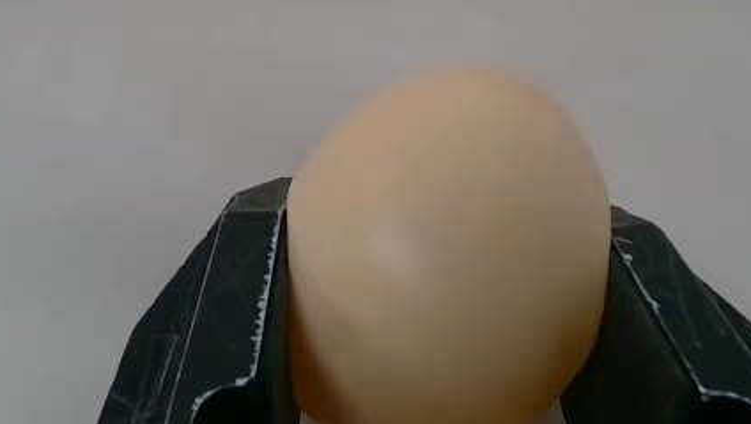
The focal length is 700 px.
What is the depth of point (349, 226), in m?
0.07
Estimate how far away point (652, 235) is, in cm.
7.8
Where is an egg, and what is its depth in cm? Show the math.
Position in the image: (450, 208)
Edges: (289, 266), (606, 266)
Size in the image = 606 - 289 = 317 px
True size ~ 3.3 cm
Depth = focal length * true size / size in the image = 700 * 3.3 / 317 = 7.3 cm
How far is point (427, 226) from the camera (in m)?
0.07
